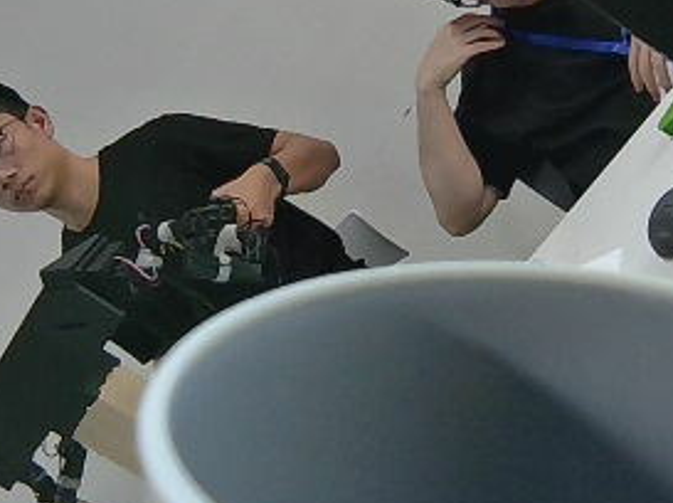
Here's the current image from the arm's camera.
depth check: the spot at pixel (x=228, y=163) beyond the spot at pixel (x=629, y=489)? Return a boolean. -> True
How far does the spot at pixel (x=617, y=262) lie from the point of view of this shot? Report lengths in cm. -> ~124.3 cm
Along the viewing direction, how far away is the spot at pixel (x=444, y=464)? Report lengths in cm. -> ~15.4 cm
For this image, determine the depth of the spot at pixel (x=89, y=272). Report lengths in cm. -> ~165.5 cm
Give the depth of the spot at pixel (x=245, y=420) relative to the camera. Report lengths in cm. -> ~13.6 cm
Based on this photo, what's the distance between the spot at pixel (x=444, y=464) and the spot at pixel (x=89, y=272)? Report lengths in cm. -> ~154.5 cm
The spot at pixel (x=432, y=403) is how far from the camera? Report lengths in cm. -> ~15.2 cm
